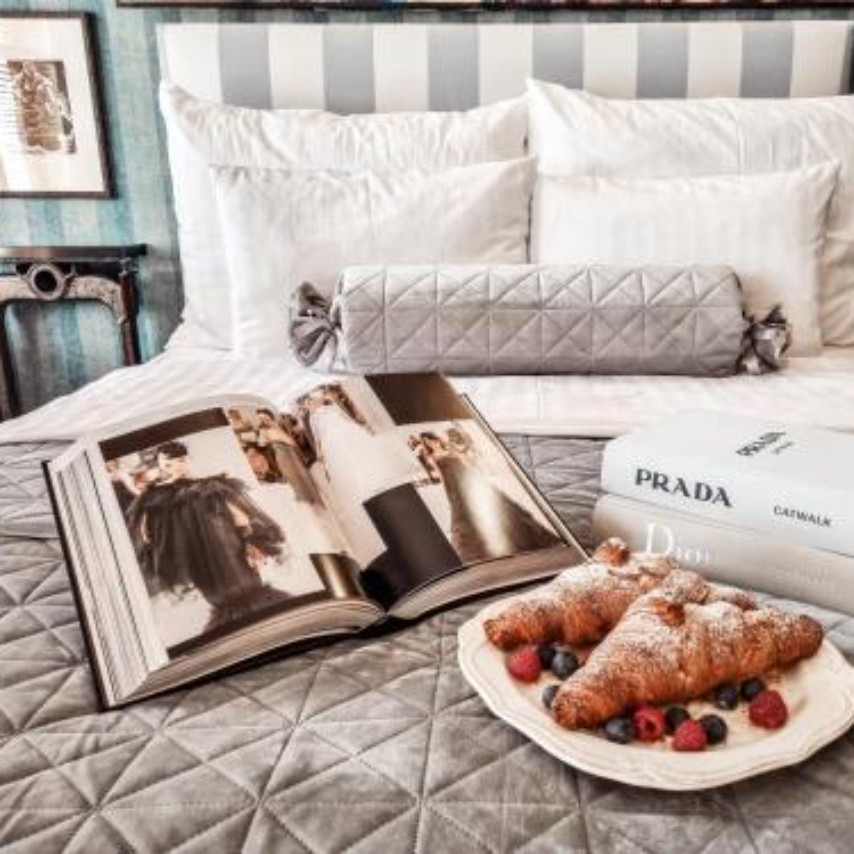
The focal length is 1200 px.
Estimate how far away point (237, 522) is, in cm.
99.5
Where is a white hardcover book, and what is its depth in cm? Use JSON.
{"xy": [779, 481], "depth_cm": 100.6}
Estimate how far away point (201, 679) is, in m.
0.925
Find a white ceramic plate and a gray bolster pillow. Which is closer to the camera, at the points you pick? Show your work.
White ceramic plate: pixel (659, 764), depth ~ 79.4 cm
Gray bolster pillow: pixel (540, 319), depth ~ 176.0 cm
Depths: 79.4 < 176.0
Answer: white ceramic plate
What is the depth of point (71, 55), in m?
2.376
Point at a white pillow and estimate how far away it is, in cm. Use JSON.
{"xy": [743, 151], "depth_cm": 207.8}
